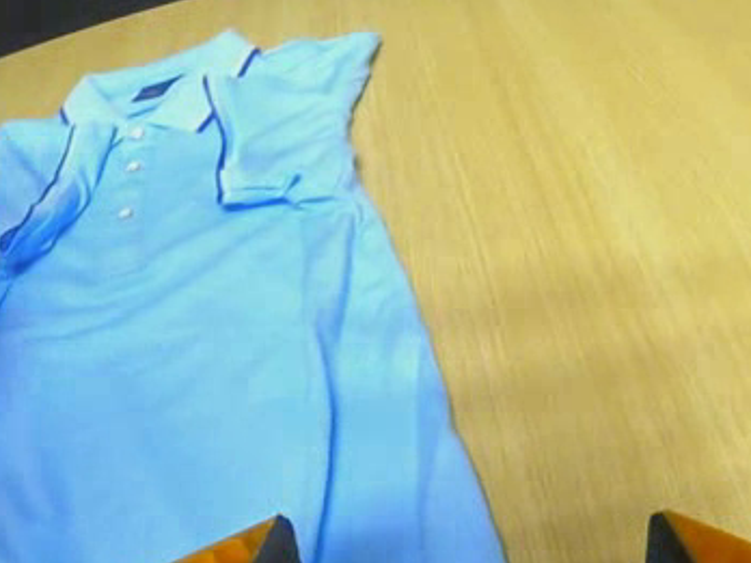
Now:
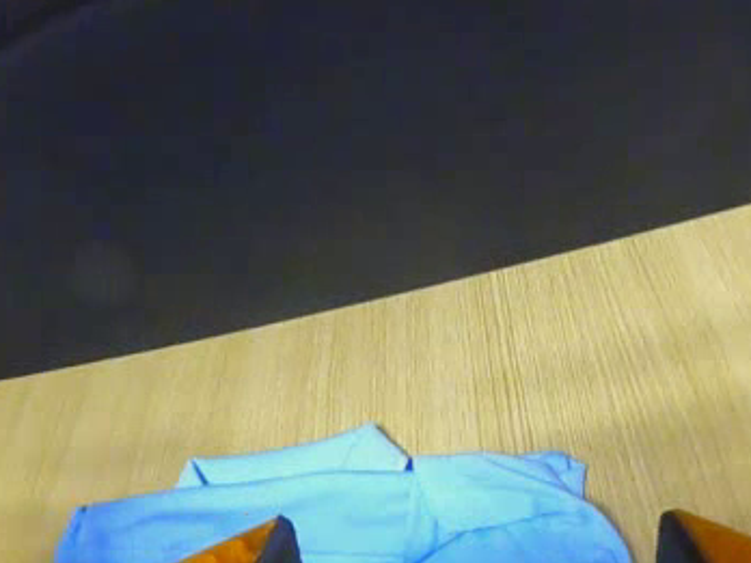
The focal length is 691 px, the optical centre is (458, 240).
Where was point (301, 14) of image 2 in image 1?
out of view
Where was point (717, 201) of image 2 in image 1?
out of view
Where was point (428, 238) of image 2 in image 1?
out of view
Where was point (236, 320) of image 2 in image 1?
[134, 3]
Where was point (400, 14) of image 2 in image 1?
out of view
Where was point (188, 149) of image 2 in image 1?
out of view
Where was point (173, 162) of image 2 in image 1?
out of view
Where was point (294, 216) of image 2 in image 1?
out of view
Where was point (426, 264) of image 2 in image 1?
out of view
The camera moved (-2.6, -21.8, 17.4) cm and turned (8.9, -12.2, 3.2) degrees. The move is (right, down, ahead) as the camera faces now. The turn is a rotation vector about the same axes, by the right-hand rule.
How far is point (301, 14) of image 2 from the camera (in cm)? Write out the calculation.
Same point in image 1: out of view, so can't triangulate
Depth by eye: about 29.9 cm
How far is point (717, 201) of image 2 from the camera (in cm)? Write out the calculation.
Same point in image 1: out of view, so can't triangulate
Depth by eye: about 44.9 cm
